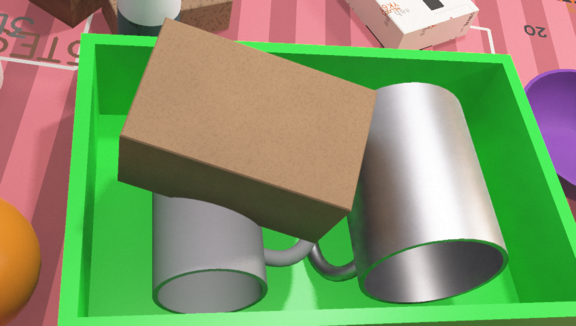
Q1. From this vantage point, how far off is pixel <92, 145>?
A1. 43.1 centimeters

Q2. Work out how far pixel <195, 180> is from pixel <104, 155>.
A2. 13.5 centimeters

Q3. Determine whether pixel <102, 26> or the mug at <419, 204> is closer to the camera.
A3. the mug at <419, 204>

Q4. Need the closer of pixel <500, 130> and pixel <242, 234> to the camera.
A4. pixel <242, 234>

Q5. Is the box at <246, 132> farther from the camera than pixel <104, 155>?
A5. no

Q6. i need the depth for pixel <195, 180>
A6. 36.8 centimeters

